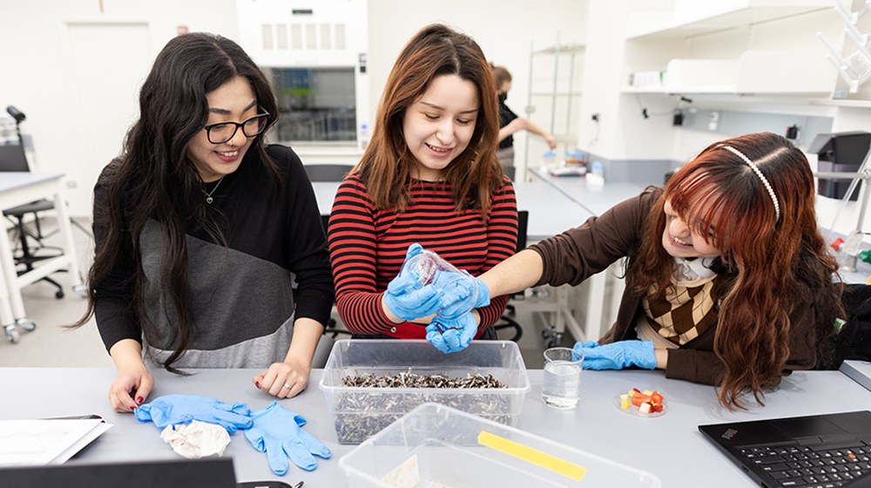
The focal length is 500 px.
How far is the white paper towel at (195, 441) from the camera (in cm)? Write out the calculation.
Edges: (164, 441), (229, 435)
Actual span ≈ 10.2 cm
Span in pixels = √((229 - 164)² + (441 - 435)²) = 65 px
Distance from the camera = focal length · actual span / span in pixels = 500 · 10.2 / 65 = 78.5 cm
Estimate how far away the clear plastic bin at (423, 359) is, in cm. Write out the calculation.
Edges: (324, 395), (527, 372)
Actual span ≈ 35.1 cm
Span in pixels = √((527 - 324)² + (395 - 372)²) = 204 px
Distance from the camera = focal length · actual span / span in pixels = 500 · 35.1 / 204 = 86.0 cm
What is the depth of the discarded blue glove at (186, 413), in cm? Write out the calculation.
Edges: (133, 410), (252, 419)
Actual span ≈ 20.3 cm
Span in pixels = √((252 - 133)² + (419 - 410)²) = 119 px
Distance from the camera = focal length · actual span / span in pixels = 500 · 20.3 / 119 = 85.3 cm
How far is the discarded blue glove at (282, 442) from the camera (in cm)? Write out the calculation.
Edges: (261, 408), (311, 470)
Actual span ≈ 12.8 cm
Span in pixels = √((311 - 261)² + (470 - 408)²) = 80 px
Distance from the camera = focal length · actual span / span in pixels = 500 · 12.8 / 80 = 80.0 cm
